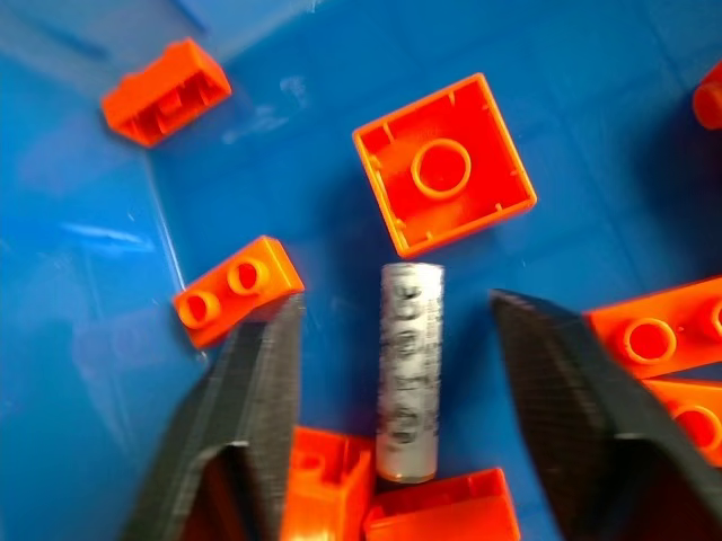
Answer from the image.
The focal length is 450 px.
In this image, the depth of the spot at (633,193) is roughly 99 mm.
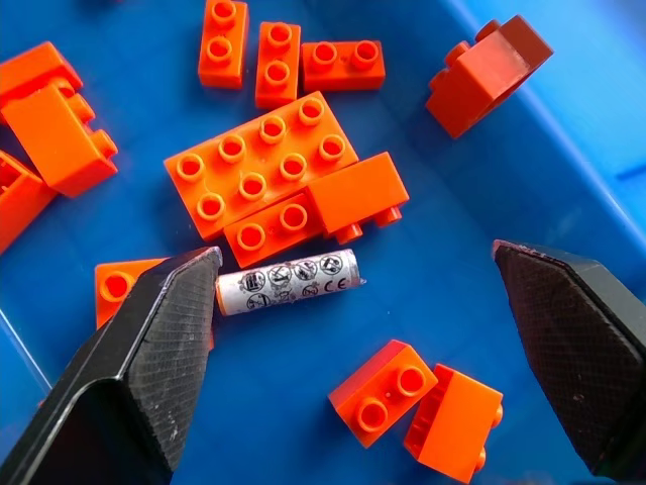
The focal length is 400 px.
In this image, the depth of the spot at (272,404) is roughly 133 mm.
